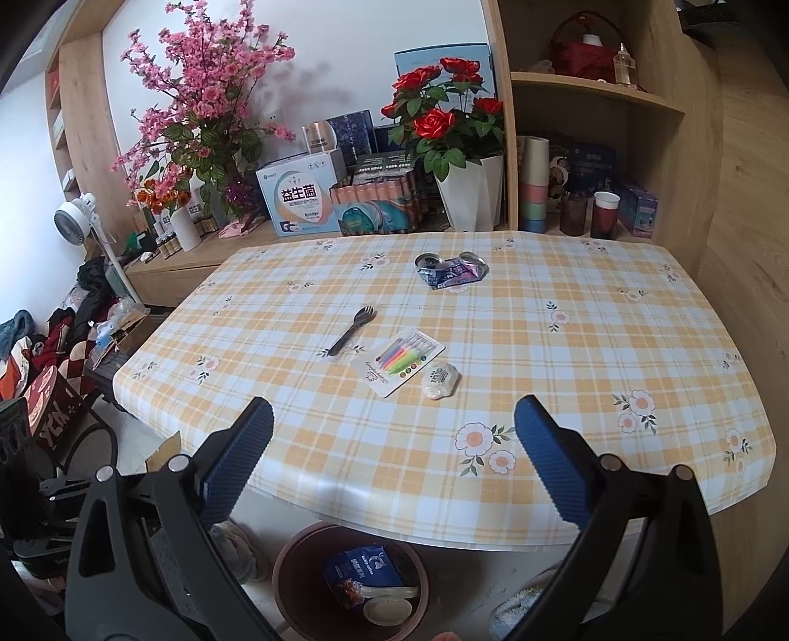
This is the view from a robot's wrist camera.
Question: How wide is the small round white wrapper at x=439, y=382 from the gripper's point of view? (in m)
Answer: roughly 0.042 m

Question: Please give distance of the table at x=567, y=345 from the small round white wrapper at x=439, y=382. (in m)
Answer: roughly 0.184 m

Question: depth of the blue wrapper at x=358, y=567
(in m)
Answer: roughly 0.451 m

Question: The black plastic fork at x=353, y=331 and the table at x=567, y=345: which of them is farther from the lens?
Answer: the black plastic fork

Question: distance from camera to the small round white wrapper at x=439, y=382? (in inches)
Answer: roughly 13.2 in

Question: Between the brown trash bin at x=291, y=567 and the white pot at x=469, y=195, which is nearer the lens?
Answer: the brown trash bin

